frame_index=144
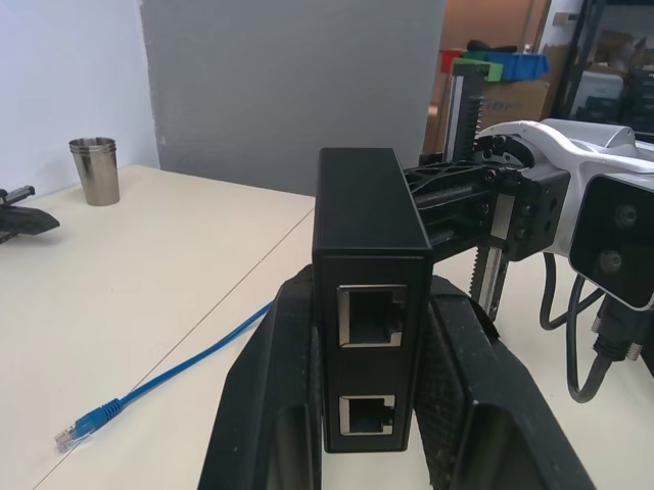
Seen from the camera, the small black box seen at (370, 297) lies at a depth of 7.3 cm.
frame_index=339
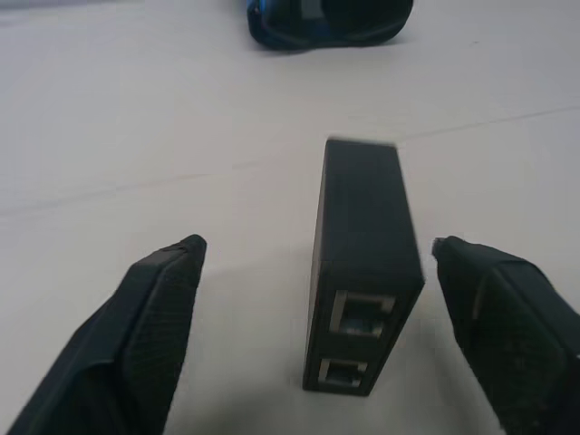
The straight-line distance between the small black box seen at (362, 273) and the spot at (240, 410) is 5.4 cm.
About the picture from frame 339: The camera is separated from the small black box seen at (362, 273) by 7.0 cm.
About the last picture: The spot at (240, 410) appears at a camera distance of 9.4 cm.
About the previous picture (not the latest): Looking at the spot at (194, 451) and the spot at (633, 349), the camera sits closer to the spot at (633, 349).
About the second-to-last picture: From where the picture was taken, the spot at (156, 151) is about 89.5 cm away.
